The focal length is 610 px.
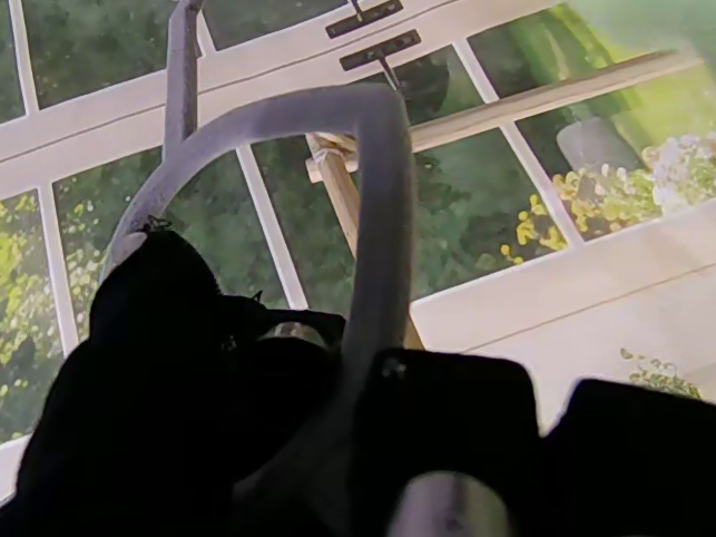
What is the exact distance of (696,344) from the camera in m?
0.499

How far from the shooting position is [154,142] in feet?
1.768

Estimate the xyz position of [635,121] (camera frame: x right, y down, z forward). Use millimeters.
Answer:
(221, -119, 559)

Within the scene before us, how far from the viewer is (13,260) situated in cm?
48.8

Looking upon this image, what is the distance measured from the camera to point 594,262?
50.9cm

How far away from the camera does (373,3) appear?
0.587 meters

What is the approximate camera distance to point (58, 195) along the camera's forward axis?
0.516 meters

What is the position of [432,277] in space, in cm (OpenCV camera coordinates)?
(5.3, 0.8, 48.7)

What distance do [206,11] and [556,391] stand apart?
459 mm

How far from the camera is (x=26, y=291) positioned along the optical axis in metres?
0.477

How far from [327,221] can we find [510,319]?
0.511ft

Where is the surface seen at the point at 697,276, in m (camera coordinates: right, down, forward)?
(0.249, 0.008, 0.518)

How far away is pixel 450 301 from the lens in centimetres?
48.3

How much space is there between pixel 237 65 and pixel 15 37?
25.1 cm

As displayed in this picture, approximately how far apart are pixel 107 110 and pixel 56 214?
116mm

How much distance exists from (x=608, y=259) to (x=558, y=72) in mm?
171

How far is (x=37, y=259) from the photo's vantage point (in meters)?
0.490

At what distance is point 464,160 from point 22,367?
0.399 metres
